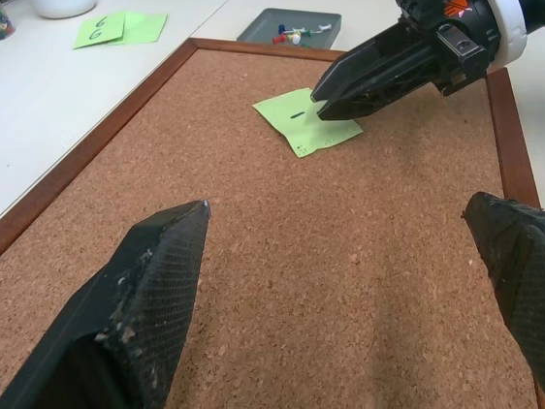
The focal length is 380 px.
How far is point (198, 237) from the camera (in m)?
0.09
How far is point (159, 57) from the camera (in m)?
0.38
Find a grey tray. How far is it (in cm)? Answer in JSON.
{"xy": [263, 28], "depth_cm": 41.1}
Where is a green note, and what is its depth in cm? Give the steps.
Pixel: (97, 30)
Edges: (78, 35), (123, 24)
Size in pixels = √((123 - 78)² + (35 - 24)²) = 46 px
Real size ≈ 5.0 cm
Depth = focal length · real size / size in pixels = 380 · 5.0 / 46 = 41.3 cm
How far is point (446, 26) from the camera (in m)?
0.19
